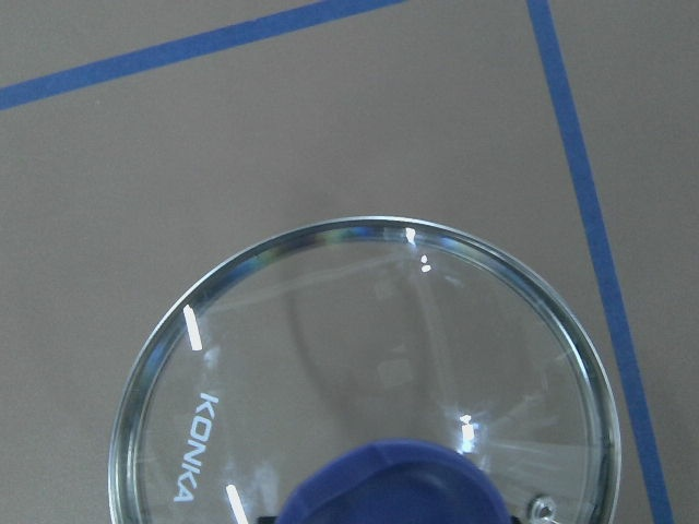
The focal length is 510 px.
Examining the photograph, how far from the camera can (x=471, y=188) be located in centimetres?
24.6

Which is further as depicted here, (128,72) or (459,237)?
(128,72)

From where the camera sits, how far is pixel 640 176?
24.6cm

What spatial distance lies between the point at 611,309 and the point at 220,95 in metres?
0.22

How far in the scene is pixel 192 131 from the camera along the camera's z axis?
0.794 ft

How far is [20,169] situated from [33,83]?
1.63 inches

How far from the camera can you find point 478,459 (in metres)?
0.21

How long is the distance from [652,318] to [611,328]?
0.070 ft

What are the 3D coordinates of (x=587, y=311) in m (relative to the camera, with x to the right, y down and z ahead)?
(0.117, 0.023, 0.250)

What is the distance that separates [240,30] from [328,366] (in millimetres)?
164

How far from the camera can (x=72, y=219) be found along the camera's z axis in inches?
9.60

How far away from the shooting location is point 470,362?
0.731 feet

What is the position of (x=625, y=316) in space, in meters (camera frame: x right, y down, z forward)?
(0.136, 0.026, 0.250)

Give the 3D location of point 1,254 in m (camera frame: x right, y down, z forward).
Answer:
(-0.168, -0.004, 0.244)

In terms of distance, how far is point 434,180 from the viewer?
0.804ft

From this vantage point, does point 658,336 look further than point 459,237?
Yes

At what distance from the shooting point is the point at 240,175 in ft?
0.80

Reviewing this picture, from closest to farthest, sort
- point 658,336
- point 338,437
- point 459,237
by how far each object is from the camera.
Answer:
point 459,237
point 338,437
point 658,336

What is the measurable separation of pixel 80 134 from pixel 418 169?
0.16 meters

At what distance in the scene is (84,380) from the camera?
0.25 m

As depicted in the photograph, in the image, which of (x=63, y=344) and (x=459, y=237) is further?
(x=63, y=344)

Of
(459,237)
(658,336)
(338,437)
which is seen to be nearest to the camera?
(459,237)

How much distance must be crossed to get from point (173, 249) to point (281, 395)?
8.8 cm
